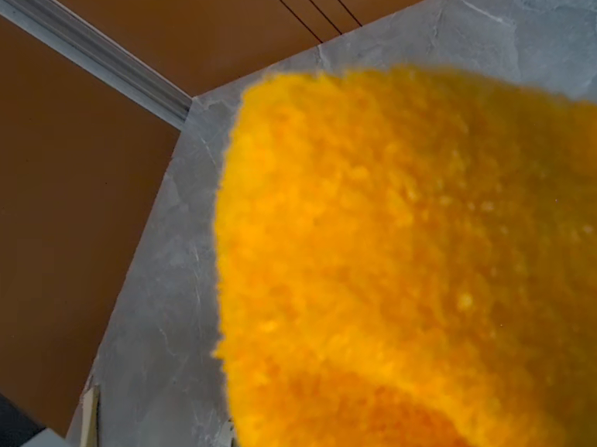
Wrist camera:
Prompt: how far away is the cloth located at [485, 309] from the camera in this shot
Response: 61mm

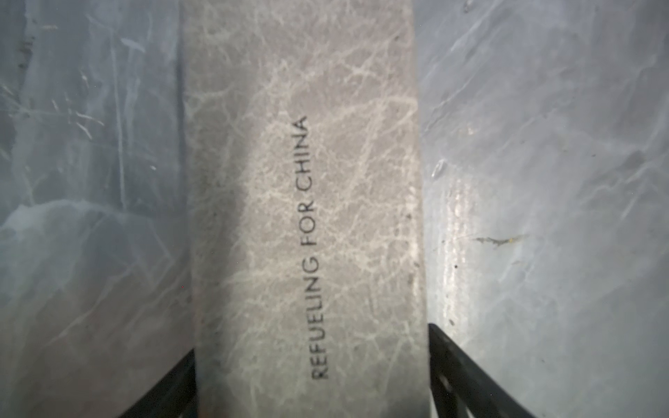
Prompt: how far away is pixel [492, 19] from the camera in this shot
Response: 96mm

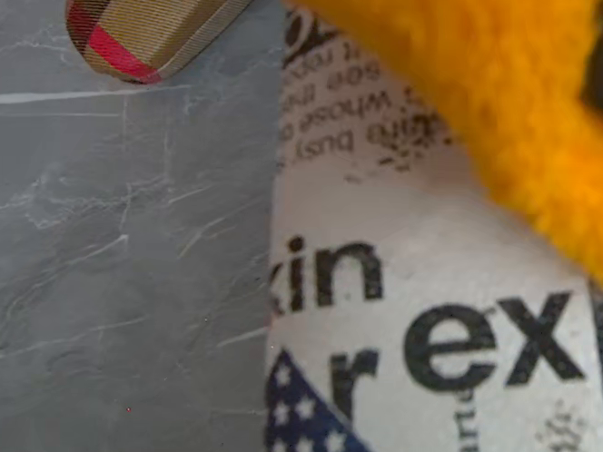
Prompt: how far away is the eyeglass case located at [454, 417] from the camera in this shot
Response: 70mm

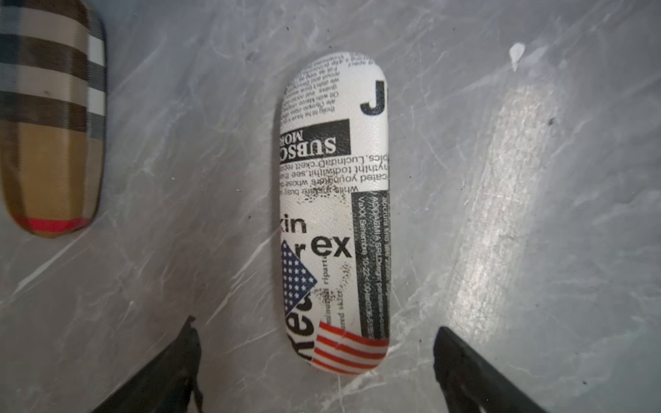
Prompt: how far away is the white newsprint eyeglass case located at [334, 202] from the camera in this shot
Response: 118mm

